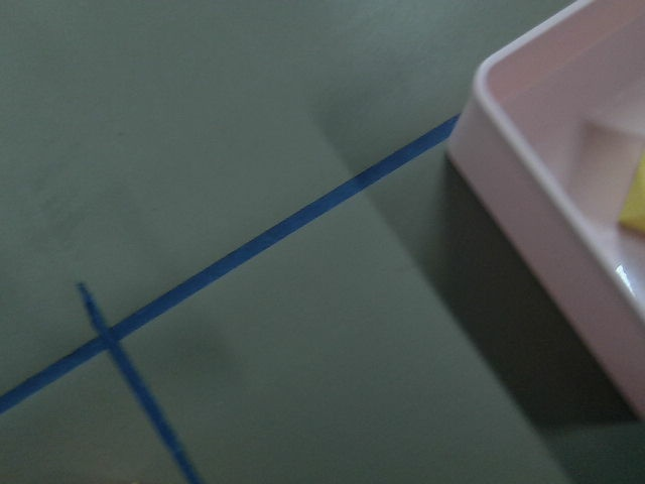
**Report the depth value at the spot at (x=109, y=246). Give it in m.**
That's 0.306 meters.

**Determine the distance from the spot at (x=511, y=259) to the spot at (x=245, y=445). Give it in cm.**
roughly 20.7 centimeters

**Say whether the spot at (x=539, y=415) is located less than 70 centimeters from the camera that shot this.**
yes

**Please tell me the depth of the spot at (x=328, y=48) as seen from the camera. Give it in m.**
It's 0.311 meters away.

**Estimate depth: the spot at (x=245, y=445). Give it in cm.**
29.7 centimeters.

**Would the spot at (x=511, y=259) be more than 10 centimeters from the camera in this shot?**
yes

